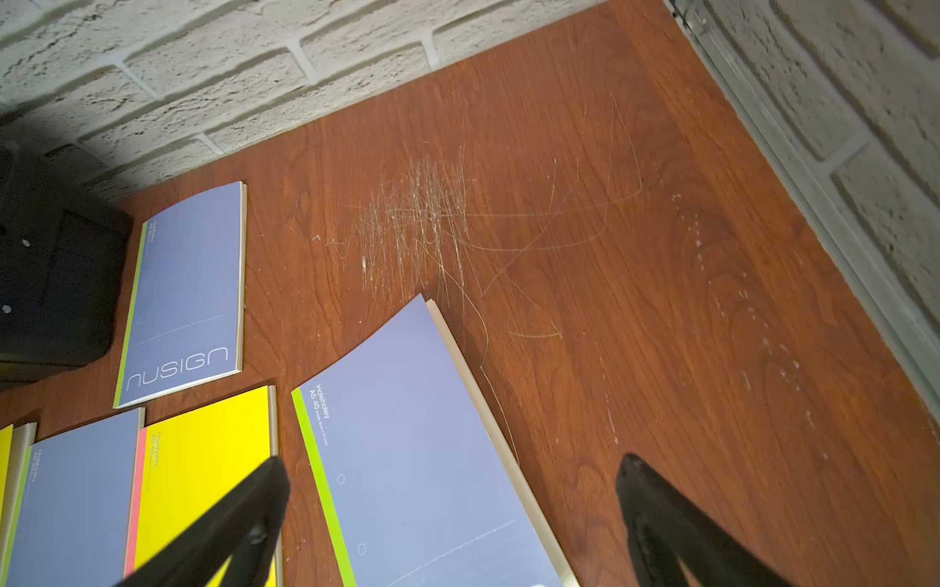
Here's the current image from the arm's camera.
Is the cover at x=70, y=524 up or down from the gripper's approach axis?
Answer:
down
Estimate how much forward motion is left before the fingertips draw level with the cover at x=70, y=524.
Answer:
around 11.5 cm
